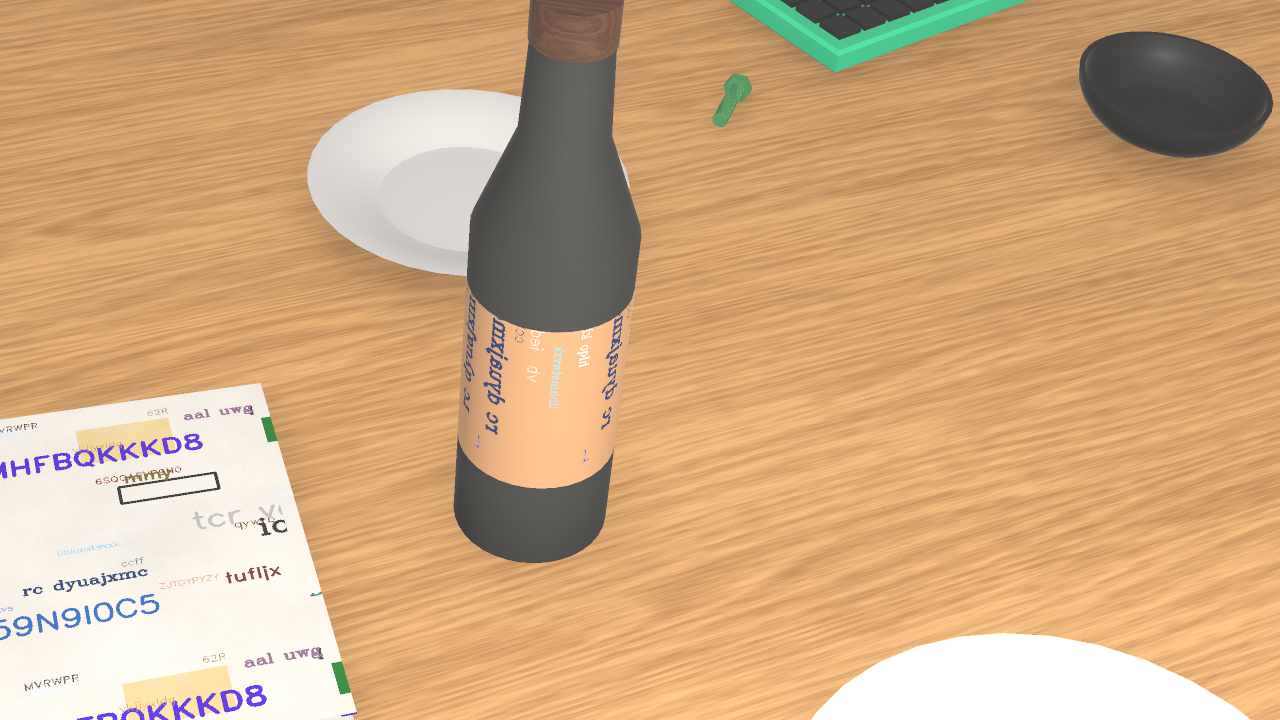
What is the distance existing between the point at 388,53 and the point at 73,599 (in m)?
0.41

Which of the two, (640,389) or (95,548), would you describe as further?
(640,389)

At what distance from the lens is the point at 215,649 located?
684mm

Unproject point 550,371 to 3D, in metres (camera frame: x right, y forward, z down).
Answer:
(-0.031, 0.682, 0.004)

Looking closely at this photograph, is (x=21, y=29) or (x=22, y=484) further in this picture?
(x=21, y=29)

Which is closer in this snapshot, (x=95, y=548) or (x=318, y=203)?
(x=95, y=548)

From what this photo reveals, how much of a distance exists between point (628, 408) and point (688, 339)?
0.06m

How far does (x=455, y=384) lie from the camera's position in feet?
2.68

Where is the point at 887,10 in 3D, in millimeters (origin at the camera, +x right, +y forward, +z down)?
(135, 1063, -191)

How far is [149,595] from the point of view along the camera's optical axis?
0.70 metres

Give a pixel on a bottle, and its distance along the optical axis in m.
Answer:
[548, 301], 0.661 m

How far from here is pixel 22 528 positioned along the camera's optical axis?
2.355 ft

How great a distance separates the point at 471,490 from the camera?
0.73 m

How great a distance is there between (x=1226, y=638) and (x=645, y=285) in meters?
0.30

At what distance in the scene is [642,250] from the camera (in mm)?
903

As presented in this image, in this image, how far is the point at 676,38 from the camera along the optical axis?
1.05 metres

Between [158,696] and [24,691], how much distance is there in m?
0.04

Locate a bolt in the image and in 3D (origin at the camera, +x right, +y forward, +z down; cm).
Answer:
[731, 98], at (4.7, 99.2, -13.3)

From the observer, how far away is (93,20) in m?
1.00
